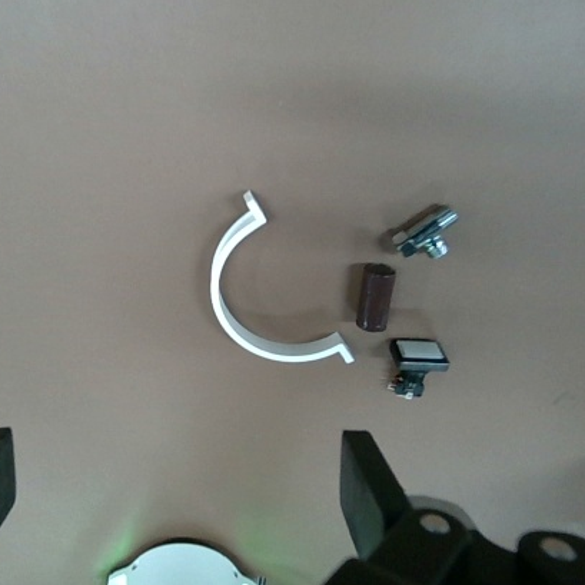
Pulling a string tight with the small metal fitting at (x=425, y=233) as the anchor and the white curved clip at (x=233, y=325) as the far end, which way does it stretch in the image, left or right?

Left.

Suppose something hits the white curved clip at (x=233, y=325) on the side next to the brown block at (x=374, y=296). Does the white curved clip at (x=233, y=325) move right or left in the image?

Left.

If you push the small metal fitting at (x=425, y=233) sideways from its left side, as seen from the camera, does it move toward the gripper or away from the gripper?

Away from the gripper.

